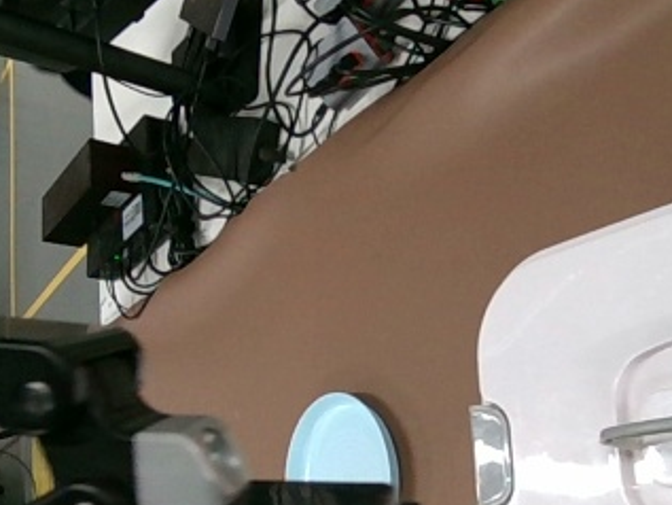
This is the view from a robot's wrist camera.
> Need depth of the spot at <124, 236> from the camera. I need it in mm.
Looks like 1306 millimeters.
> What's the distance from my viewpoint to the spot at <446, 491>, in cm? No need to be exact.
Its depth is about 72 centimeters.
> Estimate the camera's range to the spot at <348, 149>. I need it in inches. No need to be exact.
About 36 inches from the camera.
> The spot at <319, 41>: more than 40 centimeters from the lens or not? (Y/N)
Y
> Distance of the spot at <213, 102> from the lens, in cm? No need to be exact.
The camera is 115 centimeters from the spot at <213, 102>.
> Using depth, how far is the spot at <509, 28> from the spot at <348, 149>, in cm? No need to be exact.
It's about 24 centimeters.
